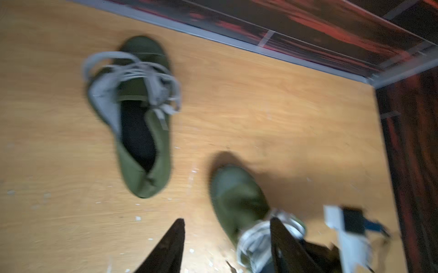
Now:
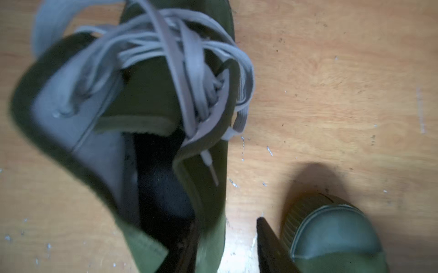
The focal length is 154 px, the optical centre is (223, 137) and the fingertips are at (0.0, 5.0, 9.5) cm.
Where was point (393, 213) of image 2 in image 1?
[262, 158]
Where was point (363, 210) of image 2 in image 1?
[247, 157]
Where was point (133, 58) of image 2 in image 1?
[127, 77]
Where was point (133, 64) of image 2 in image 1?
[127, 79]
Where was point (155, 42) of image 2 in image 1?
[139, 72]
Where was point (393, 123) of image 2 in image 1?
[255, 114]
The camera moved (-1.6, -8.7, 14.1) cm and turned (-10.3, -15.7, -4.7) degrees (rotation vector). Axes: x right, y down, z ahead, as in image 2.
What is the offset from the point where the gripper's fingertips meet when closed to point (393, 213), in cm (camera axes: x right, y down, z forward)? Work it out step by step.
Match in image 1: (262, 158)
Lens distortion: small
Without the rotation = (262, 158) rotated by (10.3, 15.7, 4.7) degrees = (310, 136)
Parallax in x = 310 - 393 = -83 px
Pixels from centre = 310 - 223 = 87 px
Depth = (focal length * move right - pixels from centre * move ahead) / parallax = (154 * (-1.6) - 87 * 14.1) / (-83) = (-246.4 - 1226.7) / (-83) = -1473.1 / (-83) = 17.7 cm
Right of the camera ≈ 19.8 cm
Down from the camera ≈ 8.3 cm
From the fingertips = (right, down, depth) - fingertips = (19.8, 8.3, 17.7) - (0.0, 5.0, 9.5) = (19.8, 3.3, 8.2) cm
Is that point where the fingertips would close? no
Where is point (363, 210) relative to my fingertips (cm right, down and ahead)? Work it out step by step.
Match in image 1: (247, 157)
Lens distortion: small
Without the rotation = (247, 157) rotated by (10.3, 15.7, 4.7) degrees = (292, 133)
Parallax in y = 133 - 210 = -77 px
Pixels from centre = 133 - 137 = -4 px
Depth = (focal length * move down - pixels from centre * move ahead) / parallax = (154 * (-8.7) - (-4) * 14.1) / (-77) = (-1339.8 - (-56.4)) / (-77) = -1283.4 / (-77) = 16.7 cm
Right of the camera ≈ 15.3 cm
Down from the camera ≈ 7.4 cm
From the fingertips = (right, down, depth) - fingertips = (15.3, 7.4, 16.7) - (0.0, 5.0, 9.5) = (15.3, 2.4, 7.2) cm
Is that point where the fingertips would close? no
